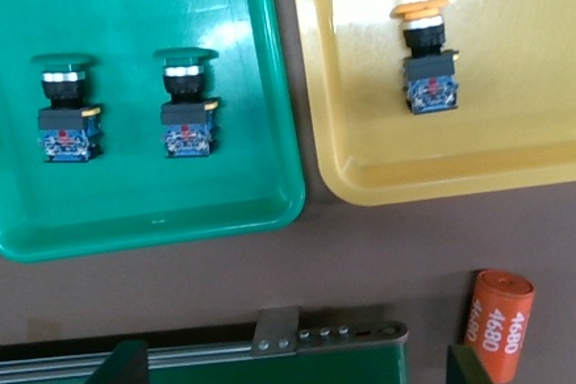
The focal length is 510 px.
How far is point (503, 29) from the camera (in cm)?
38.0
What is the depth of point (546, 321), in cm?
43.4
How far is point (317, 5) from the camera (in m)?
0.359
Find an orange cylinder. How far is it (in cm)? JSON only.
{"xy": [504, 295], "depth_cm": 39.4}
